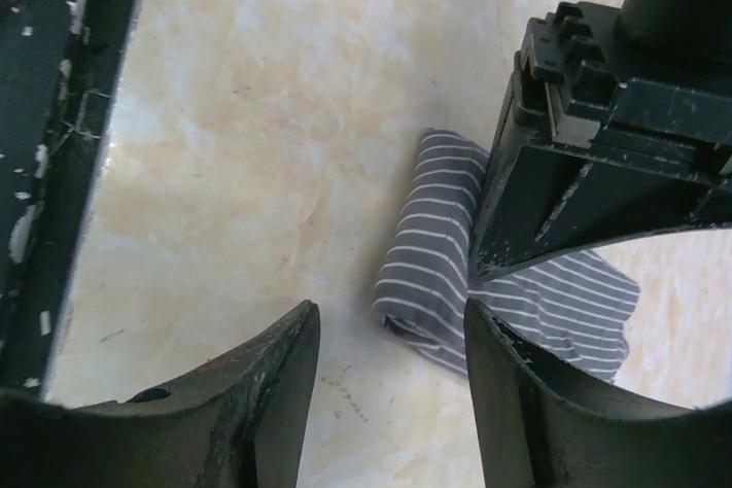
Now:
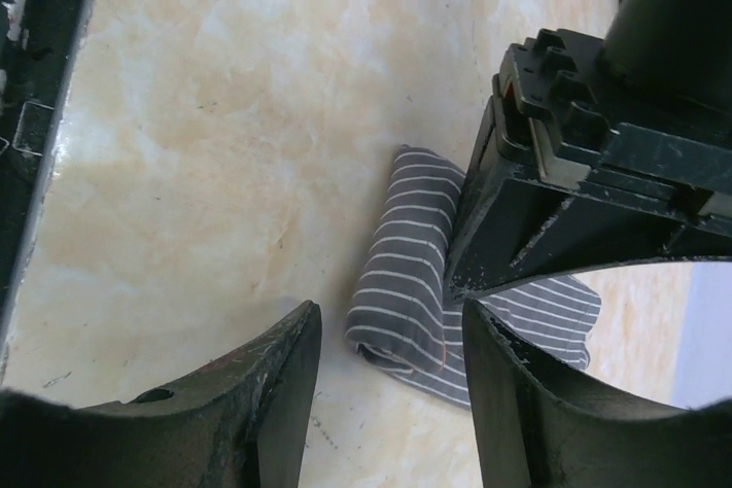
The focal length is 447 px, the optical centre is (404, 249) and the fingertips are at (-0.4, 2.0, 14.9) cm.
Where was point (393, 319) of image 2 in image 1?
[417, 292]
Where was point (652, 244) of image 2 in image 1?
[679, 213]
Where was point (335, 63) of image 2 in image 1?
[360, 50]
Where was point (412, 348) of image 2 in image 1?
[436, 321]
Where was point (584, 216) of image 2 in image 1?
[607, 186]
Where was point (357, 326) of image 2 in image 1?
[383, 298]
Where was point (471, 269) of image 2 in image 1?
[496, 244]
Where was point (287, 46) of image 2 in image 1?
[315, 35]
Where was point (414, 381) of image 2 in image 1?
[442, 359]
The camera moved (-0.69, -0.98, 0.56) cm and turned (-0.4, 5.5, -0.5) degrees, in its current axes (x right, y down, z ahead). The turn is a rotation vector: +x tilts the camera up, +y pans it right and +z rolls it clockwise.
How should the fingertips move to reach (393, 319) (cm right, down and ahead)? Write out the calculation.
Match in image 1: (417, 292)
Lens distortion: small
With the camera's turn undone = (417, 292) rotated by (0.4, -5.5, 0.5) degrees = (374, 289)
Shift in y = 289 − 319 = -30 px
Pixels from centre = 289 − 249 = 40 px
Depth = (focal length × move down − pixels from centre × move ahead) / shift = (447 × (-0.98) − 40 × 0.56) / (-30) = (-438.06 − 22.4) / (-30) = -460.46 / (-30) = 15.3 cm
Right of the camera = (x − centre x) × depth / focal length = (393 − 404) × 15.3 / 447 = -0.4 cm
Down from the camera = (y − centre y) × depth / focal length = (319 − 249) × 15.3 / 447 = 2.4 cm
From the fingertips = (right, down, depth) − fingertips = (-0.4, 2.4, 15.3) − (-0.4, 2.0, 14.9) = (0.0, 0.4, 0.4) cm
Between the fingers? yes
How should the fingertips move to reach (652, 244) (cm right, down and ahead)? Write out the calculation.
Match in image 1: (679, 213)
Lens distortion: small
With the camera's turn undone = (679, 213) rotated by (0.4, -5.5, 0.5) degrees = (623, 214)
Shift in y = 214 − 244 = -30 px
Pixels from centre = 214 − 249 = -35 px
Depth = (focal length × move down − pixels from centre × move ahead) / shift = (447 × (-0.98) − (-35) × 0.56) / (-30) = (-438.06 − (-19.6)) / (-30) = -418.46 / (-30) = 13.9 cm
Right of the camera = (x − centre x) × depth / focal length = (652 − 404) × 13.9 / 447 = 7.7 cm
Down from the camera = (y − centre y) × depth / focal length = (244 − 249) × 13.9 / 447 = -0.2 cm
From the fingertips = (right, down, depth) − fingertips = (7.7, -0.2, 13.9) − (-0.4, 2.0, 14.9) = (8.1, -2.2, -1.0) cm
Between the fingers? no
